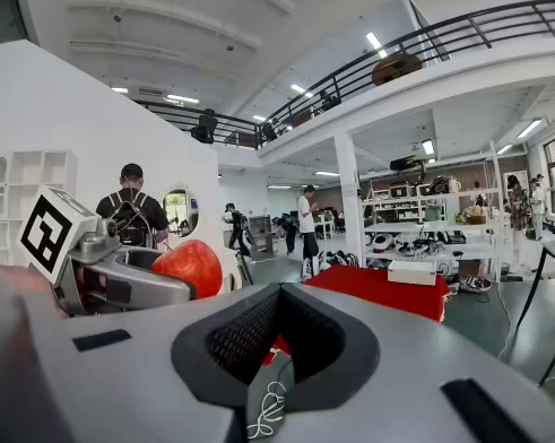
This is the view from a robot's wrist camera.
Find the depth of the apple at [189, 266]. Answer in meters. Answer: 0.17 metres
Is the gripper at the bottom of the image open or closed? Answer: The gripper's fingers appear to be closed or nearly closed, with their tips meeting.
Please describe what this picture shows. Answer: The picture shows a wide-angle view from a robotic gripper of a large white-walled indoor space with several people, cluttered shelves, an upper balcony with a railing, and a second device with a black-and-white marker next to a red object.
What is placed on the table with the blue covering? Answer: The covering is red; a white box is on it.
